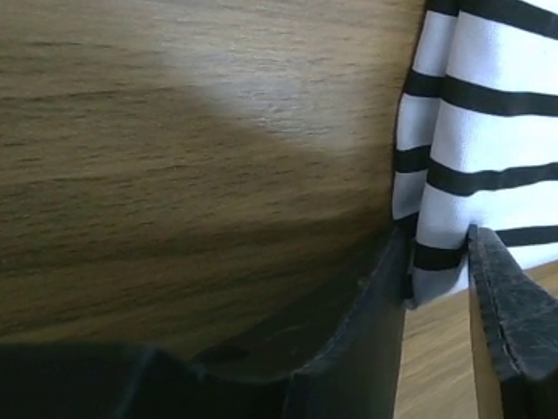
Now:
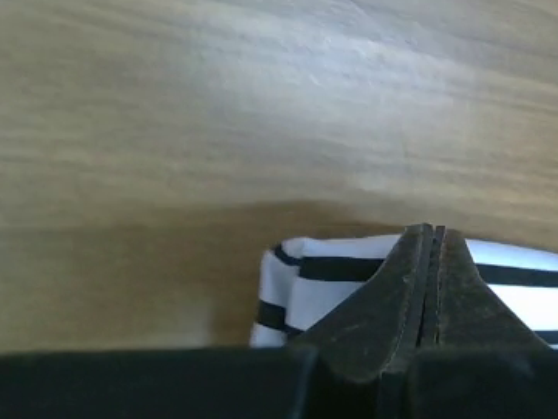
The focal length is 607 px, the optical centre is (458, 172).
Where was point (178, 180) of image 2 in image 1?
out of view
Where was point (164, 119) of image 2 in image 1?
out of view
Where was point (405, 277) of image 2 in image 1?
on the gripper
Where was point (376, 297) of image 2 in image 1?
on the gripper
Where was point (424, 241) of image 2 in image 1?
on the gripper
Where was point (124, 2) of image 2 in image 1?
out of view
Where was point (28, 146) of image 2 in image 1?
out of view
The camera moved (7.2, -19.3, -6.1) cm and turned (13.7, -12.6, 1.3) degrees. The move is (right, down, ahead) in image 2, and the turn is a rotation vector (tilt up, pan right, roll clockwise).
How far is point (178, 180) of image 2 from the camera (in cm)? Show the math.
In image 1: out of view, so can't triangulate
Depth by eye ≈ 13.9 cm
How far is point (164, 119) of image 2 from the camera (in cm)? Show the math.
In image 1: out of view, so can't triangulate
Depth by eye ≈ 13.5 cm
